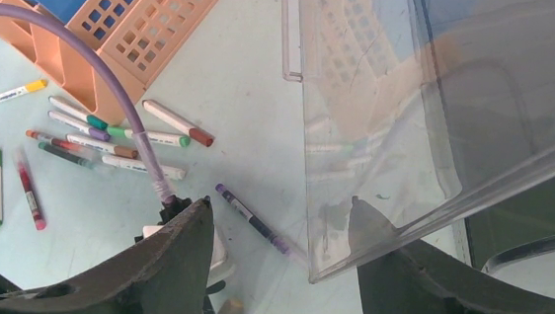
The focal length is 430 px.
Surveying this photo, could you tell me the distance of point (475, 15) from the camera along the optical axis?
0.320 meters

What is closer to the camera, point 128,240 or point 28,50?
point 128,240

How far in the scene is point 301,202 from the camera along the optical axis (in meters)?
0.439

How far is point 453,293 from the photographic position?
7.2cm

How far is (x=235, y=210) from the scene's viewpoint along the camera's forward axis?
18.17 inches

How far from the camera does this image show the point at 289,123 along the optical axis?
1.565 feet

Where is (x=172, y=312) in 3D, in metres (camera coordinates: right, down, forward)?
(-0.024, 0.035, 0.096)

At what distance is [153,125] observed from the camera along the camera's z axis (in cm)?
54.4

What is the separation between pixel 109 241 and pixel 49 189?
134mm

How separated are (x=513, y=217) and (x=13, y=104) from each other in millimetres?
691

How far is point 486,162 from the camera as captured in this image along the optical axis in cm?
27.3

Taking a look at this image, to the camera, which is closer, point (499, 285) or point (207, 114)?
point (499, 285)

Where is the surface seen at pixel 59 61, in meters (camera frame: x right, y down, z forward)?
(-0.309, -0.135, 0.610)

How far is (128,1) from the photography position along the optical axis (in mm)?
580

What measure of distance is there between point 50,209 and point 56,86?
0.640 feet

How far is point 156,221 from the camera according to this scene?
49.1 centimetres

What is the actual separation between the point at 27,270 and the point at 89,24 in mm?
321

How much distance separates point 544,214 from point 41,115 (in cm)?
64.3

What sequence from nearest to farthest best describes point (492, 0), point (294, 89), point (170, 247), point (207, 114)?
1. point (170, 247)
2. point (492, 0)
3. point (294, 89)
4. point (207, 114)

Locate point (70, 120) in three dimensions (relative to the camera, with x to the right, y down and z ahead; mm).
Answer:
(-283, -49, 587)

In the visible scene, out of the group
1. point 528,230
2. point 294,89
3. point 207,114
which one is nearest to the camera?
point 528,230

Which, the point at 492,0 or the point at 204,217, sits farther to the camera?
the point at 492,0

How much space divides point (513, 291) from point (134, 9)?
0.515 meters
